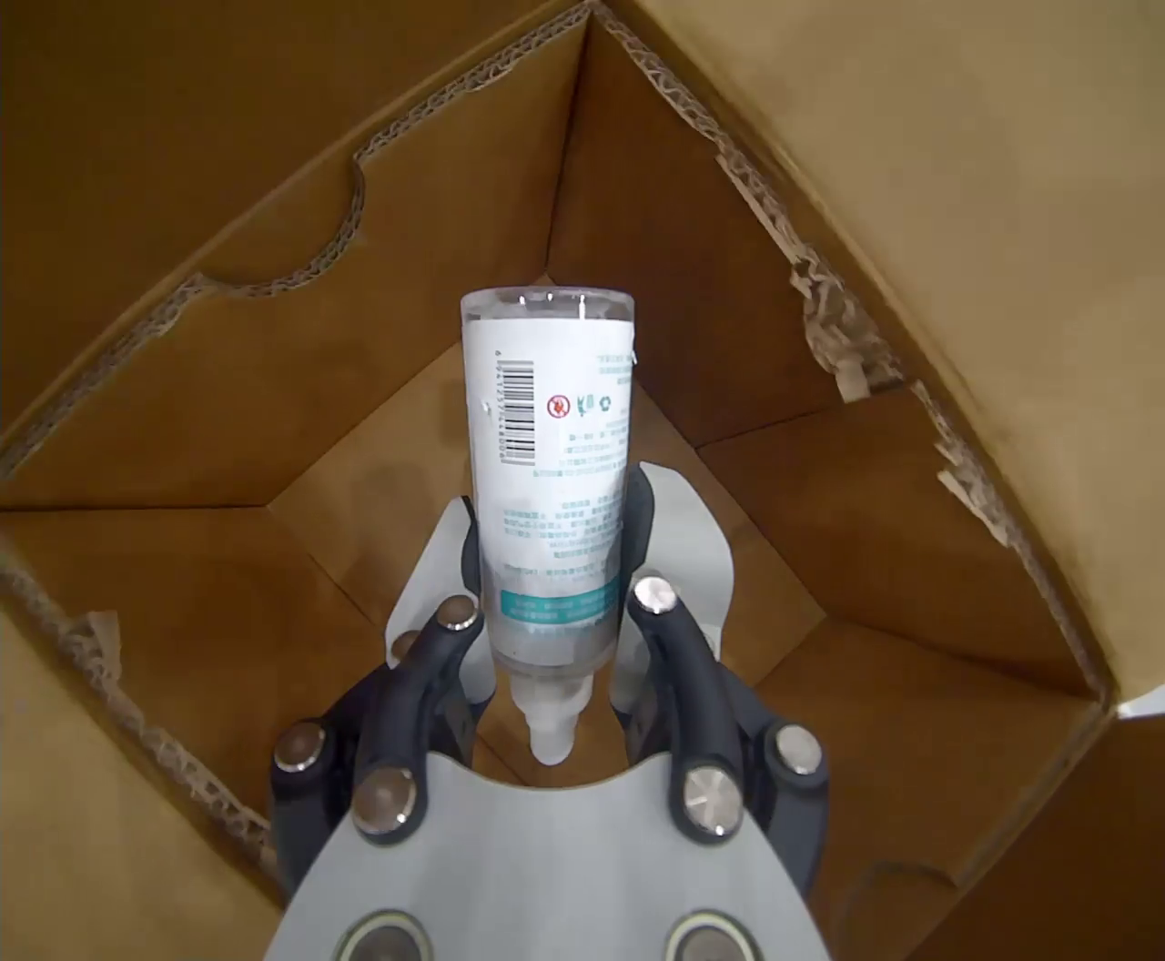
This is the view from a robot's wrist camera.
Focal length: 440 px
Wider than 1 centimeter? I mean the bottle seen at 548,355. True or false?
true

